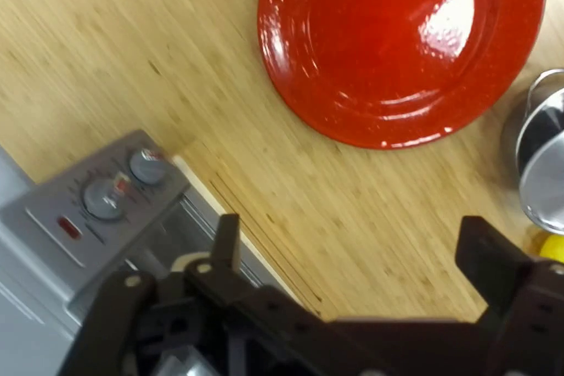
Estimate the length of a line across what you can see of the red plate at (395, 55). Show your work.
Real size ≈ 24.5 cm
Edges: (265, 64), (523, 64)
Size in pixels = 523 − 265 = 258 px
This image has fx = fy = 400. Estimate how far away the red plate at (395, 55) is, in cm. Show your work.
Depth = focal length × real size ÷ size in pixels = 400 × 24.5 ÷ 258 = 38.0 cm
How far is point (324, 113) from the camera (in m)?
0.433
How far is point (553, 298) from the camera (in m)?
0.096
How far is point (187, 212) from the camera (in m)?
0.441
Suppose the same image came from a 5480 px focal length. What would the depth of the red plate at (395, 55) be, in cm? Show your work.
Depth = focal length × real size ÷ size in pixels = 5480 × 24.5 ÷ 258 = 520.4 cm
